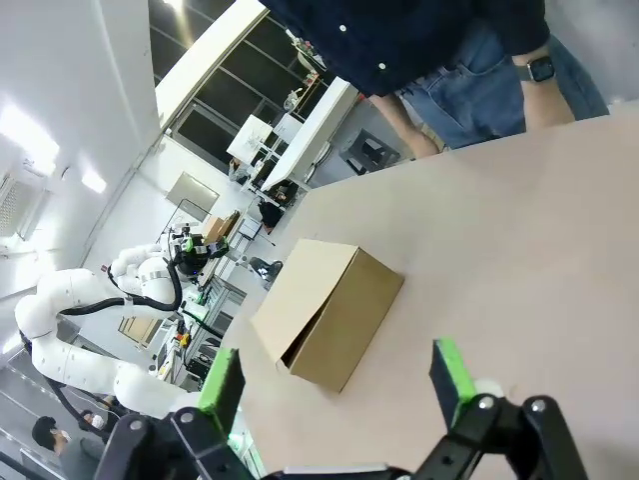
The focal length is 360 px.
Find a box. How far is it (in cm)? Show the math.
Pixel: (331, 295)
Edge pixels: (288, 369), (358, 248)
Apparent size = √((358 − 288)² + (369 − 248)²) = 140 px
Actual size ≈ 17.7 cm
Depth = focal length × actual size ÷ apparent size = 360 × 17.7 ÷ 140 = 45.5 cm
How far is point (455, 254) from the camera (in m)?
0.42
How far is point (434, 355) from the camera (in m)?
0.13
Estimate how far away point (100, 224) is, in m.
5.40
